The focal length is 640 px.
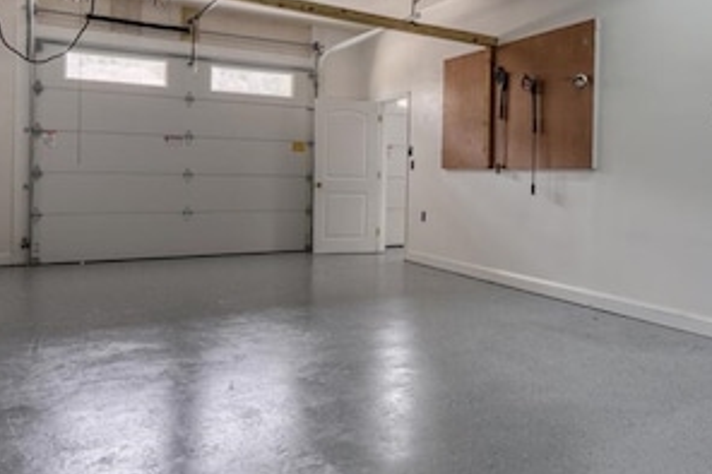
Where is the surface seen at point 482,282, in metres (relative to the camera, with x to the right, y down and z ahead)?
(1.30, 0.45, 6.34)

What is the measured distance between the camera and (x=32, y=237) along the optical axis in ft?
26.7

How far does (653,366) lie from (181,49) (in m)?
7.01

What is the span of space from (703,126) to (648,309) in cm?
139

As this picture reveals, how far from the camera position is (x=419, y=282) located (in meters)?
6.40

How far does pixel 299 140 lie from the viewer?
903cm

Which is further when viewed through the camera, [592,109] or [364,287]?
[364,287]

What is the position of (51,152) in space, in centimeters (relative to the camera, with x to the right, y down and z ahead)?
(-326, -100, 814)

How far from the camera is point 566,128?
16.7 feet

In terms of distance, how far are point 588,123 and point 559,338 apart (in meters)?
1.83

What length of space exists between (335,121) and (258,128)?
41.2 inches

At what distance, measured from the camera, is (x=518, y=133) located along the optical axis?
5.73 m

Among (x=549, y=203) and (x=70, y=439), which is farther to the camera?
(x=549, y=203)

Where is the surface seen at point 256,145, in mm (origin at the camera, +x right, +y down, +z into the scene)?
(-1210, -1239, 8877)

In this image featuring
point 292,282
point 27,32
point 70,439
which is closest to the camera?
point 70,439

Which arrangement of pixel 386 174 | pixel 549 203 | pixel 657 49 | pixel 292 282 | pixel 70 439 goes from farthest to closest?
pixel 386 174 → pixel 292 282 → pixel 549 203 → pixel 657 49 → pixel 70 439

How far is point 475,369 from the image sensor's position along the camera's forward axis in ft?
11.4

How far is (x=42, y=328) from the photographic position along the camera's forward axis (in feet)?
15.7

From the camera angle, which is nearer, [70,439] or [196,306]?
[70,439]

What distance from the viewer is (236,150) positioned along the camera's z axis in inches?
347

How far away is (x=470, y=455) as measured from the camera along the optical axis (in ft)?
7.92

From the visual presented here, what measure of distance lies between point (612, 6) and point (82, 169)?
627 cm

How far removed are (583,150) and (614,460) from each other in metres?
3.17
